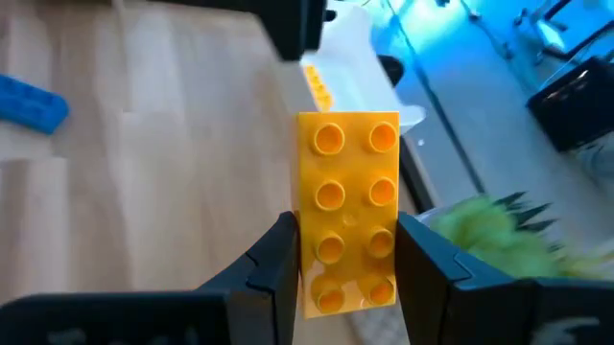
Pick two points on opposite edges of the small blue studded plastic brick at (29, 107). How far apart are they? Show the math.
Real size ~ 3.6 cm
Endpoints: (23, 125), (36, 87)
Size in pixels = sqrt((36 - 23)**2 + (125 - 87)**2) = 40 px
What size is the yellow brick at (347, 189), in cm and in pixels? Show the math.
Real size ~ 6.0 cm
Endpoints: (347, 112), (347, 310)
Size in pixels = 310 - 112 = 198 px
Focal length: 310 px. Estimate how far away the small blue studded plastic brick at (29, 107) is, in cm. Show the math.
Depth = focal length * real size / size in pixels = 310 * 3.6 / 40 = 27.9 cm
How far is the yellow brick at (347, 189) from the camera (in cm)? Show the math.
Depth = focal length * real size / size in pixels = 310 * 6.0 / 198 = 9.4 cm
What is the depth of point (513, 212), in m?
0.231
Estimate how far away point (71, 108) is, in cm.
30.0
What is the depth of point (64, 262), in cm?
24.5
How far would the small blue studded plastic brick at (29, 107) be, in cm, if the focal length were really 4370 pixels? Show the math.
Depth = focal length * real size / size in pixels = 4370 * 3.6 / 40 = 393.3 cm
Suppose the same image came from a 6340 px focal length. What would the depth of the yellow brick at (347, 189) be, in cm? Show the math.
Depth = focal length * real size / size in pixels = 6340 * 6.0 / 198 = 192.1 cm
